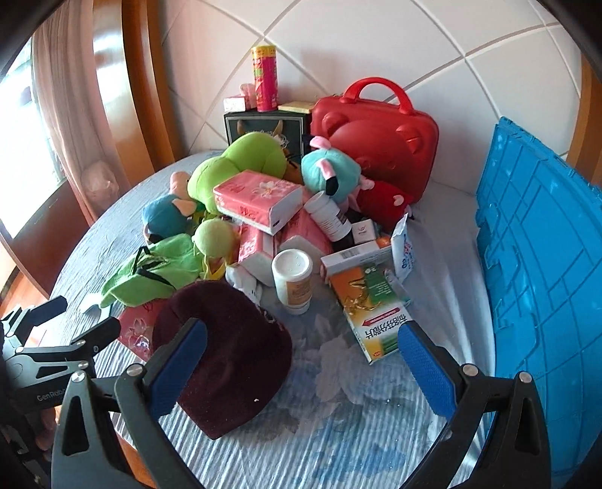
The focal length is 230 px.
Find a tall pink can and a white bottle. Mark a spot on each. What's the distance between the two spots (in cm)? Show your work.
Tall pink can: pixel (265, 78), depth ≈ 49.1 cm
White bottle: pixel (294, 280), depth ≈ 27.8 cm
Gap in the image plane ≈ 51.8 cm
Depth gap = 49.1 - 27.8 = 21.3 cm
Total distance = sqrt(gap in the image plane^2 + depth gap^2) = sqrt(51.8^2 + 21.3^2) = 56.0 cm
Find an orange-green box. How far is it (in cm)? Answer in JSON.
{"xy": [372, 308], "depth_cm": 31.1}
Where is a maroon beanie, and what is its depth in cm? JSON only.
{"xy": [225, 350], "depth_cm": 24.9}
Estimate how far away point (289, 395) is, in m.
0.27
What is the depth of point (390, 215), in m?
0.41
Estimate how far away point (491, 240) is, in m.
0.31
